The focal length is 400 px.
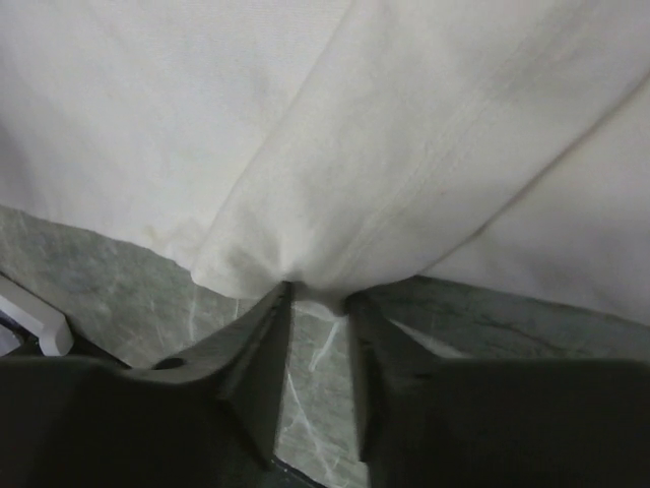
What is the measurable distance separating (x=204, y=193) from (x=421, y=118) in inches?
3.98

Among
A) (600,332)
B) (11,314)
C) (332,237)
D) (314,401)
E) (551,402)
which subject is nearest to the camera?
(551,402)

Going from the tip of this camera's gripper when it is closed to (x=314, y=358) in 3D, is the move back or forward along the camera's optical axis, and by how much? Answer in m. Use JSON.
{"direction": "forward", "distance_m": 0.037}

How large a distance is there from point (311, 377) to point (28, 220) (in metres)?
0.276

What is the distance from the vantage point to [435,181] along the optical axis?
11.0 cm

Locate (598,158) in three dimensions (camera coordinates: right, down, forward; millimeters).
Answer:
(60, -19, 89)

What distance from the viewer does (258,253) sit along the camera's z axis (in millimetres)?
157

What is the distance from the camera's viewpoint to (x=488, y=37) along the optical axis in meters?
0.087

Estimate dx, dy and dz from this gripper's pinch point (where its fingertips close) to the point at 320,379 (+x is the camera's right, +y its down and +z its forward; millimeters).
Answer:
(-1, 48, 43)

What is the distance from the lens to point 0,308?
42.9 centimetres

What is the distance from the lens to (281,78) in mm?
122

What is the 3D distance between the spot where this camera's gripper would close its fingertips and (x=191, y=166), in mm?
75

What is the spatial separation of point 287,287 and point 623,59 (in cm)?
10.8

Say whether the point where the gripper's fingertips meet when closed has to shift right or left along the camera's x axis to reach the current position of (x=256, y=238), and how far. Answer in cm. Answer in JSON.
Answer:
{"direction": "left", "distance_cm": 2.4}

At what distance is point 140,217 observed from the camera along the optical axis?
0.205m

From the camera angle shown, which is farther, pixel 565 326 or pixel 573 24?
pixel 565 326

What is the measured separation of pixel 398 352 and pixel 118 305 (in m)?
0.276

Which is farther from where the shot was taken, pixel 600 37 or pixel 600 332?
pixel 600 332

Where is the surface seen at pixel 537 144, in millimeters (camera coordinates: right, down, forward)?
(48, -23, 93)

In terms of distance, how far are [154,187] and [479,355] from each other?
0.156 meters

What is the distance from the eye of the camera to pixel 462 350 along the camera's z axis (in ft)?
0.446

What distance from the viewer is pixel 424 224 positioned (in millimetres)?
117

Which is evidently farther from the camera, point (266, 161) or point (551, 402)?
point (266, 161)

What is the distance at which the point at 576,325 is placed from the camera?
109 millimetres

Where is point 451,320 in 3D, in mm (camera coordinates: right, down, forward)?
(39, 26, 132)

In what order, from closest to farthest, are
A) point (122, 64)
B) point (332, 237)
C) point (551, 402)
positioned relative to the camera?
point (551, 402), point (332, 237), point (122, 64)

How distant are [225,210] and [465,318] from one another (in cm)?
9.7
